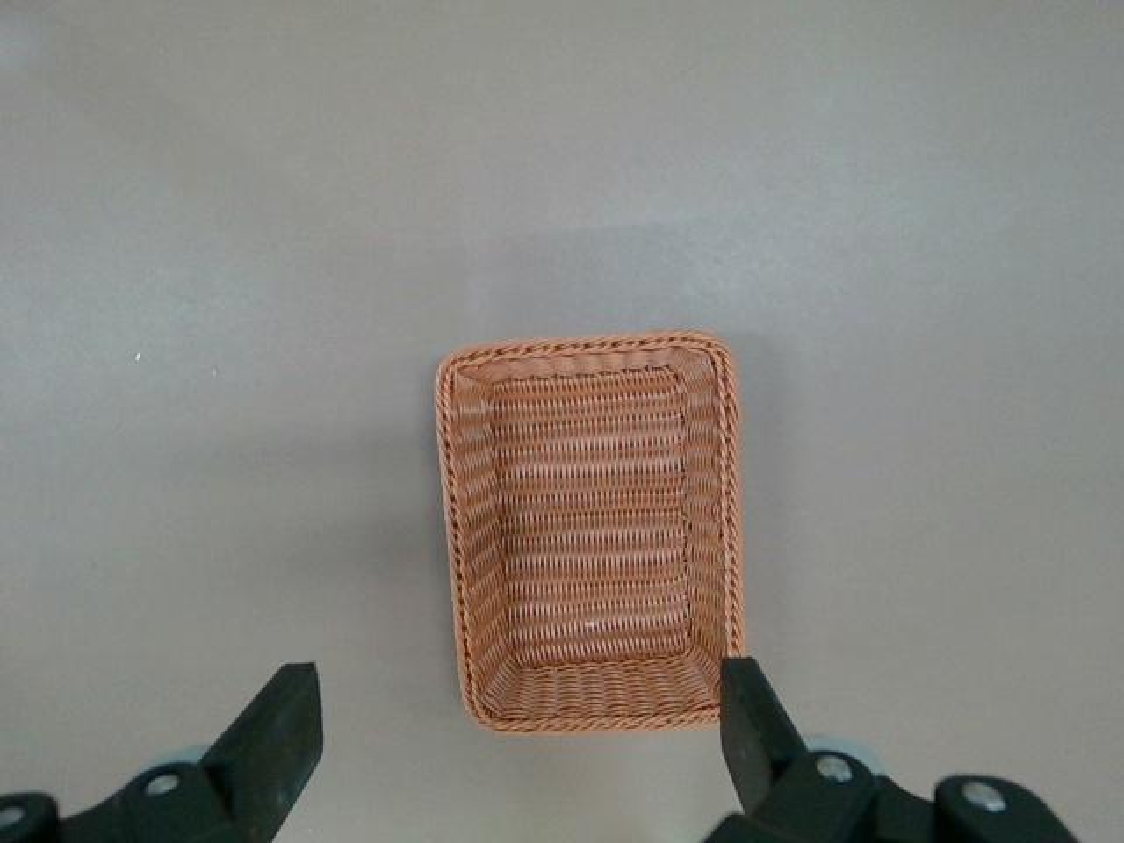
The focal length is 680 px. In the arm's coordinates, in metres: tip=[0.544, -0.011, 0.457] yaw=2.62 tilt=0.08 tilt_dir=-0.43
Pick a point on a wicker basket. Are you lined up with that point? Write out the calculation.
Wicker basket: pixel (590, 446)
Going straight down, the gripper lands at: (591, 429)
Error right in the image ≈ 0.000 m
Error up in the image ≈ -0.015 m
Image right, in the arm's axes = (cos(yaw), sin(yaw)) = (cos(2.62), sin(2.62)) = (-0.867, 0.498)
Image up, in the arm's axes = (-sin(yaw), cos(yaw)) = (-0.498, -0.867)
Move = error right · image right + error up · image up = 0.000 · (-0.867, 0.498) + (-0.015) · (-0.498, -0.867) = (0.007, 0.013) m
Goal = tip + move = (0.544, -0.011) + (0.007, 0.013) = (0.551, 0.002) m
Length of the move = √(0.007² + 0.013²) = 0.015 m
Lined up (within 0.02 m)? 0.015 < 0.02, so yes
